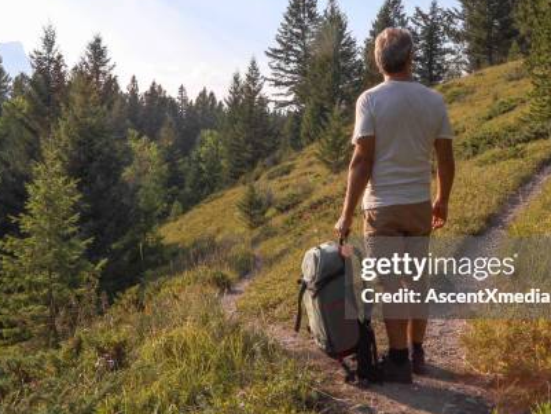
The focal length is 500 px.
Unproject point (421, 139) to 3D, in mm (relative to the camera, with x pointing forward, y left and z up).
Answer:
(3632, -1054, 488)

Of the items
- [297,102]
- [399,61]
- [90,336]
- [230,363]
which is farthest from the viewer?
[297,102]

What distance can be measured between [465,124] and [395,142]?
805 inches

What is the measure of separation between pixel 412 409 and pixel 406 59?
2.55 metres

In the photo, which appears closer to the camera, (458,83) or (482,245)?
(482,245)

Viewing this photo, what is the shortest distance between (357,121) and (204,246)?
62.5 feet

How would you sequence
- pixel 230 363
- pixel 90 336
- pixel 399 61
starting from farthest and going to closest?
pixel 90 336, pixel 230 363, pixel 399 61

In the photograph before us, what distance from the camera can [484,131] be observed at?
18354mm

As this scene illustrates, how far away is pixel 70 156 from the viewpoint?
669 inches

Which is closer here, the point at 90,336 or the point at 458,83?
the point at 90,336

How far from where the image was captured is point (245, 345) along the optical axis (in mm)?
4638

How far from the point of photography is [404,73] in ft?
11.9

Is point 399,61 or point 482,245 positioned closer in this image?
point 399,61

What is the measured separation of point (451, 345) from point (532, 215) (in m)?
4.74

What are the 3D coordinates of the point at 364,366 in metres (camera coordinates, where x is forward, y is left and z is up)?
(4.03, -0.71, -1.27)

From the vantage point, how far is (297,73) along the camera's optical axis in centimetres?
5423

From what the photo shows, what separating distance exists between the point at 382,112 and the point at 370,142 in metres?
0.23

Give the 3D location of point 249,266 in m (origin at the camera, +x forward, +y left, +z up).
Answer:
(13.57, 0.71, -1.60)

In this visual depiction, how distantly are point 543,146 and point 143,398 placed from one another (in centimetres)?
1345

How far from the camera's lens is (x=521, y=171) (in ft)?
39.3

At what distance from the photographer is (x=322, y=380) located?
4.04 metres

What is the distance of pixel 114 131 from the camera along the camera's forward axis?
20281 mm

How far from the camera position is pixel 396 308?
380cm
